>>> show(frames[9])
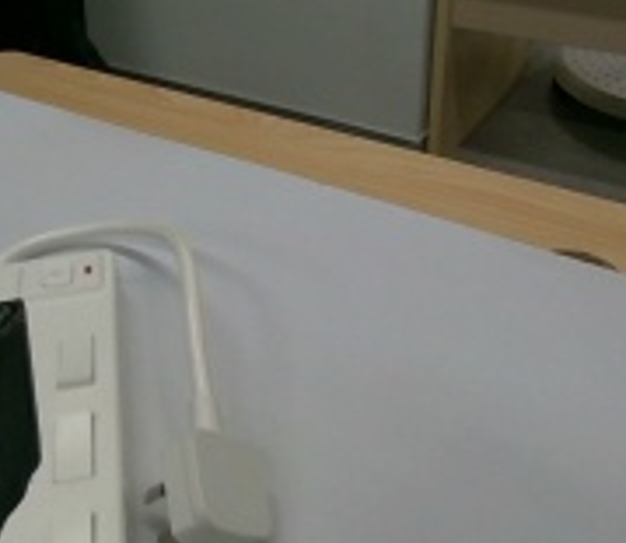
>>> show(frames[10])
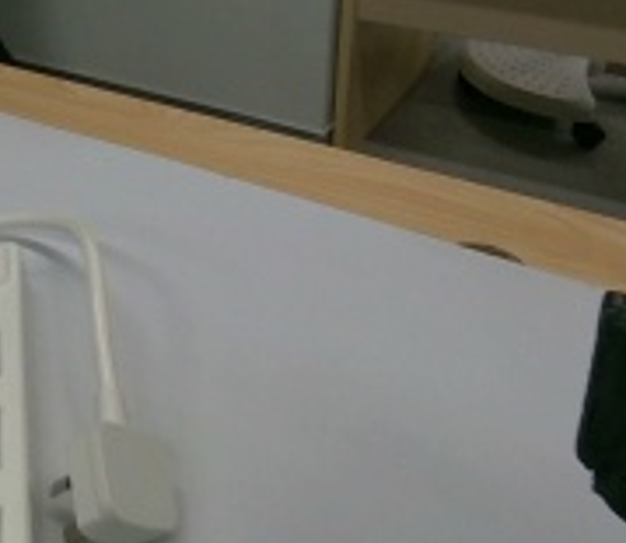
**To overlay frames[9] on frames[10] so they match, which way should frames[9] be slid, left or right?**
left

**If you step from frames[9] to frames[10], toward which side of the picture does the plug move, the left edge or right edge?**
left edge

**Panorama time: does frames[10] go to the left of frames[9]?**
no

